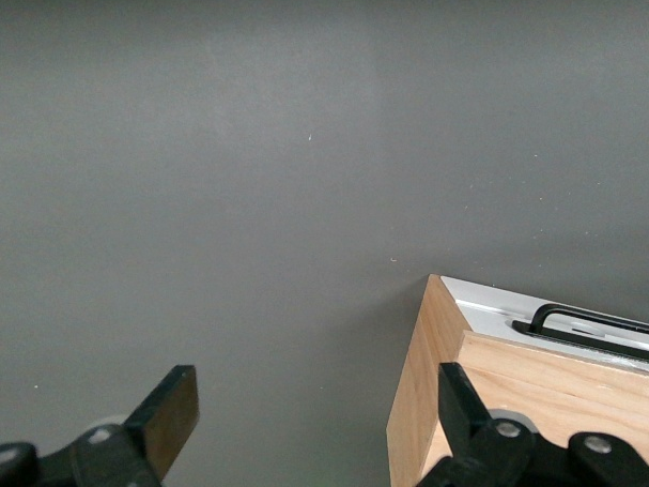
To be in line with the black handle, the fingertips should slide 8.6 inches to the right.
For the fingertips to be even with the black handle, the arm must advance 10.4 inches.
